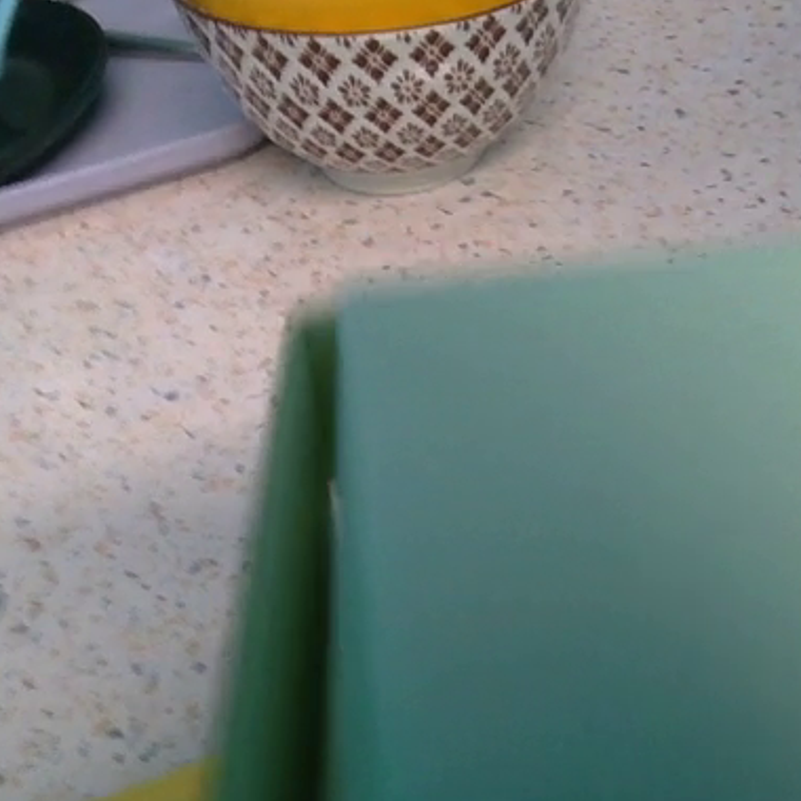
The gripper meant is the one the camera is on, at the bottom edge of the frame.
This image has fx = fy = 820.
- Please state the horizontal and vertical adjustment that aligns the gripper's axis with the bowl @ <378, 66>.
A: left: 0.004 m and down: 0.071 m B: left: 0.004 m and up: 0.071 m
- B
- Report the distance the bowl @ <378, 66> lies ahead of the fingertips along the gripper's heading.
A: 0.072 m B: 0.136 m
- B
